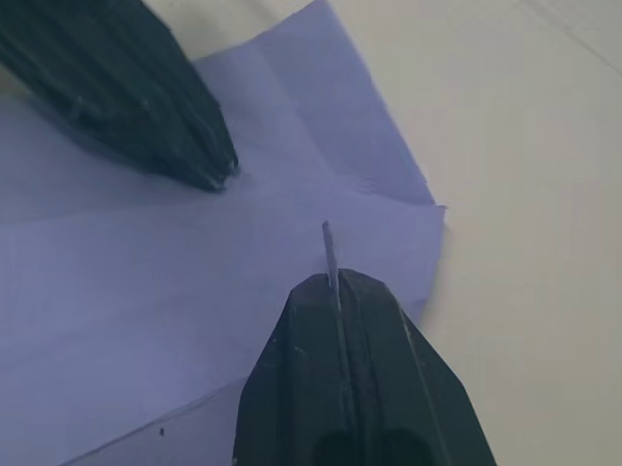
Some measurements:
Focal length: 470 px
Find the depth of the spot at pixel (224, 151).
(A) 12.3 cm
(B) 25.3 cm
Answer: A
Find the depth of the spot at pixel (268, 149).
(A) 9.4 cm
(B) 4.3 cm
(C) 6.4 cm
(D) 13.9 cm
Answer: D
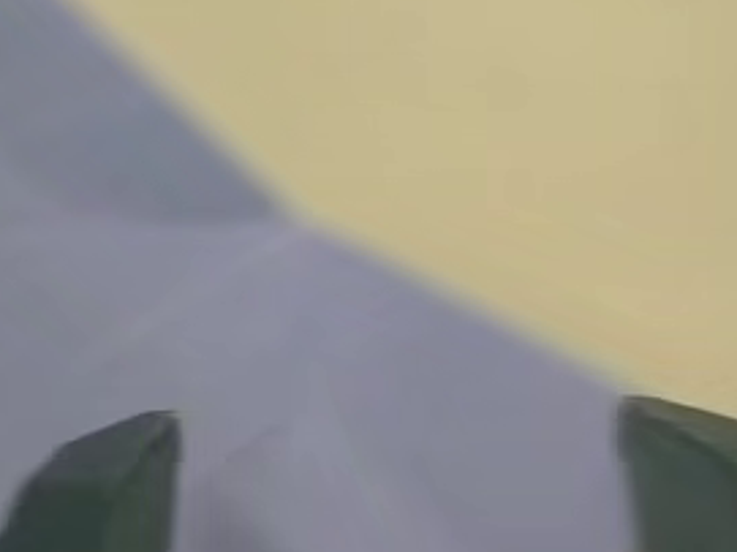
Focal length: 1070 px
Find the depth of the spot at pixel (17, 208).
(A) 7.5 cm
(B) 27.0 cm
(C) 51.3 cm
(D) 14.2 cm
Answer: D
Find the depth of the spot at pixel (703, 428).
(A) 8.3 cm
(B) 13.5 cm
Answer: A
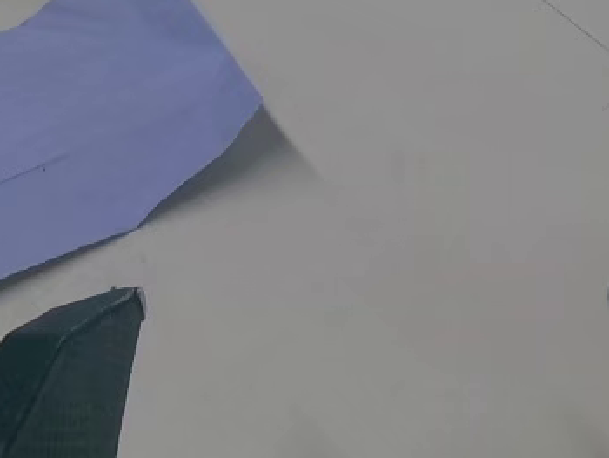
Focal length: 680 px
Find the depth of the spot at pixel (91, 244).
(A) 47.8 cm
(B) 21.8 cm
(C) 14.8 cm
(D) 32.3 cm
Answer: B
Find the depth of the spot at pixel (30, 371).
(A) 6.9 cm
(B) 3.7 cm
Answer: A
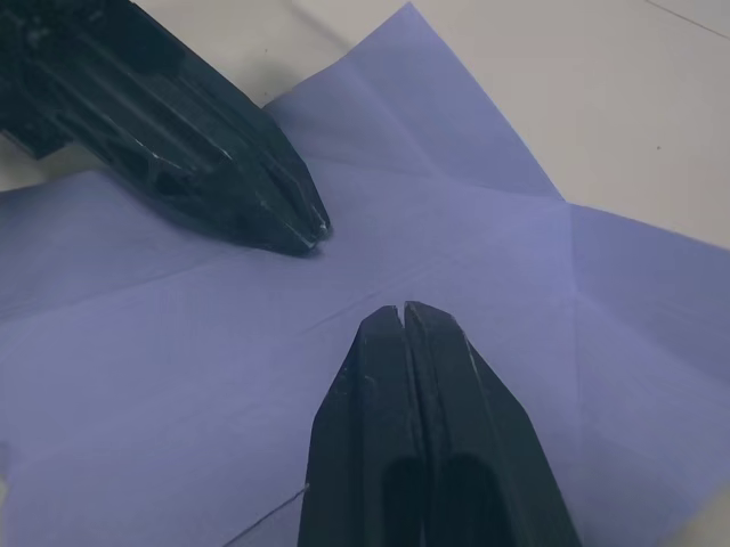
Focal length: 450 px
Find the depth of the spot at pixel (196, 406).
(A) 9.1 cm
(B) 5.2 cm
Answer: A
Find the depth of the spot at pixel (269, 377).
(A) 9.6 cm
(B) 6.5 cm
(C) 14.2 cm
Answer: A
